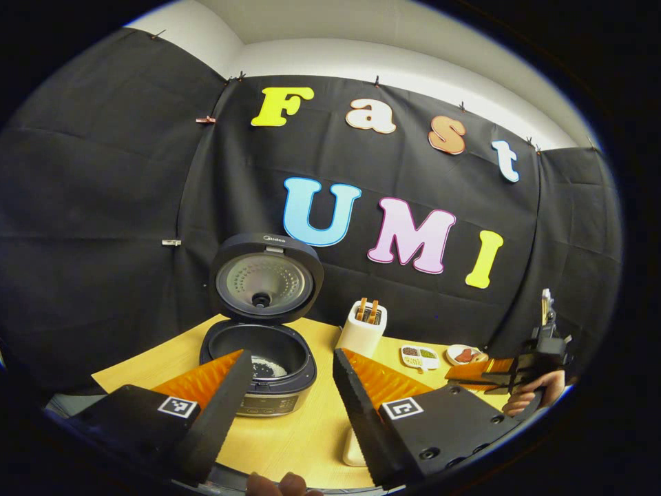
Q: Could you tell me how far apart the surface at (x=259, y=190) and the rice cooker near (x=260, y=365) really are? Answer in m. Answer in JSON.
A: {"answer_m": 0.837}
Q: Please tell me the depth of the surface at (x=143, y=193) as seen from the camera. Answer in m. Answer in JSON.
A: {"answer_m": 0.666}
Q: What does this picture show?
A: A fisheye view from a gripper with orange-lined jaws shows an open rice cooker and other items on a wooden table, in front of a black cloth with colorful letters on it.
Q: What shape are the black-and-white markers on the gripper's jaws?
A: Square
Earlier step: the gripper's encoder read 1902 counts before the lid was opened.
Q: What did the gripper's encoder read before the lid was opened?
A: 1902 counts
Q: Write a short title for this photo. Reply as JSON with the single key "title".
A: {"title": "Gripper Facing an Open Cooker on a Table"}
